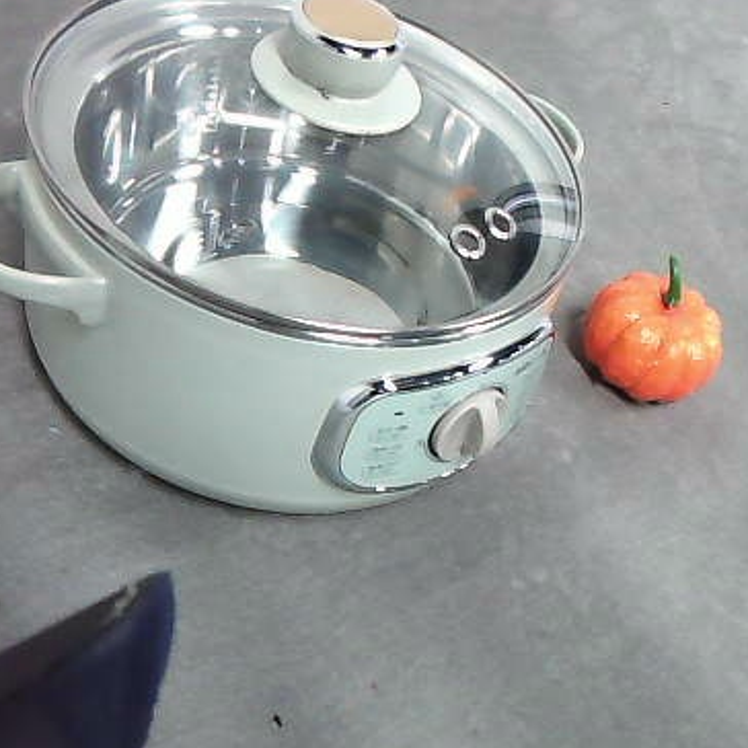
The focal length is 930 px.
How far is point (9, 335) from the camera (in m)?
0.464
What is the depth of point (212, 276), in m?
0.512
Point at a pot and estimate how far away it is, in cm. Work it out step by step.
Pixel: (212, 379)
Endpoints: (23, 92), (527, 394)
Apparent span = √((527 − 23)² + (394 − 92)²) = 588 px
Actual span ≈ 23.7 cm
Depth = focal length × actual span ÷ apparent span = 930 × 23.7 ÷ 588 = 37.5 cm
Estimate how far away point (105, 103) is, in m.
0.410
